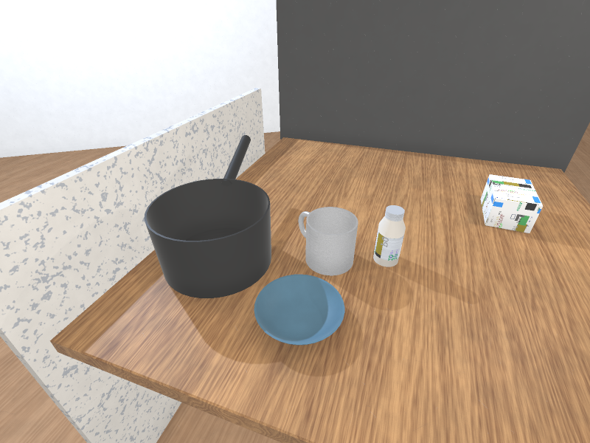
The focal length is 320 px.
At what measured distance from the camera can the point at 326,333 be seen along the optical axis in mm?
433

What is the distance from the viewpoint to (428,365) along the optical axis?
41.0 centimetres

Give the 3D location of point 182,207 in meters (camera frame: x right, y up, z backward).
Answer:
(-0.212, 0.027, -0.601)

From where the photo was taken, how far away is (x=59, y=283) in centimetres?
53.3

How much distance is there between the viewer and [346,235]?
50.9 centimetres

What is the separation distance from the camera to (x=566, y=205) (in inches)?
29.15

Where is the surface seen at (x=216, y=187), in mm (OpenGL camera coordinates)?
(-152, 65, -614)

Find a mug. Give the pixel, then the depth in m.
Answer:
(330, 246), 0.516 m

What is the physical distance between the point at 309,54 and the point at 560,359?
3.074 feet

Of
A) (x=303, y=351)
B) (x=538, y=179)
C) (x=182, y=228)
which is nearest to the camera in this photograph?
(x=303, y=351)

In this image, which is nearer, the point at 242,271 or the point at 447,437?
the point at 447,437

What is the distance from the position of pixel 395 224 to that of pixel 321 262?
13.7cm

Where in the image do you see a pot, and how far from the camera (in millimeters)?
[209, 221], 648 millimeters

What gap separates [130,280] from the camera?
54.3cm

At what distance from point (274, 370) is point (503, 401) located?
27.2cm

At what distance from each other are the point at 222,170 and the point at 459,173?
679 mm

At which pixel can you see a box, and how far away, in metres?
(510, 204), 0.633 metres

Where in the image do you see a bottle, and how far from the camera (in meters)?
(389, 237), 0.533 meters

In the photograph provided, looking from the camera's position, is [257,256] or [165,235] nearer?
[257,256]

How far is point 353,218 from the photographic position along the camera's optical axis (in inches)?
21.68

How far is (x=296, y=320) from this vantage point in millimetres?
465
